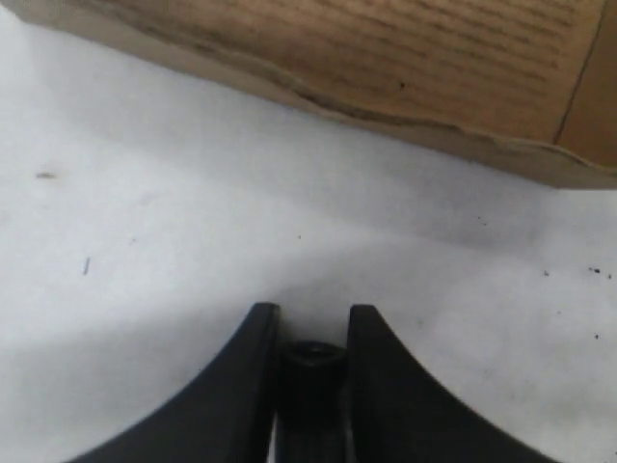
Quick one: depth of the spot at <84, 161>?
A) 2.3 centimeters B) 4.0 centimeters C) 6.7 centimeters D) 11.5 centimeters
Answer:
D
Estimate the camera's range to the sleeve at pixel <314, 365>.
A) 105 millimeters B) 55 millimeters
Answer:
A
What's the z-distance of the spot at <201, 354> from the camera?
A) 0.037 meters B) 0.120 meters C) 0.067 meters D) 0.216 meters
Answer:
B
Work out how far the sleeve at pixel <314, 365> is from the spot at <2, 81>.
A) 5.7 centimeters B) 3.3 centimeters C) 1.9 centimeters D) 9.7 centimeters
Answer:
D
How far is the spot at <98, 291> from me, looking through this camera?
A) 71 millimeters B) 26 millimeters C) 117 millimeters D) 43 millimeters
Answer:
C
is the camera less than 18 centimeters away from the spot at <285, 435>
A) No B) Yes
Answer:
B
